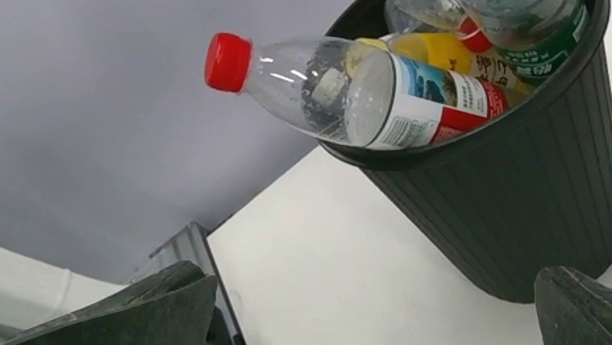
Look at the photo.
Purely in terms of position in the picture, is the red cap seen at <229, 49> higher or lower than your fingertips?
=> Higher
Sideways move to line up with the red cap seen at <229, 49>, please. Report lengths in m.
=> Left by 0.08 metres
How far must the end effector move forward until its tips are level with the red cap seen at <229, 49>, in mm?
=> About 177 millimetres
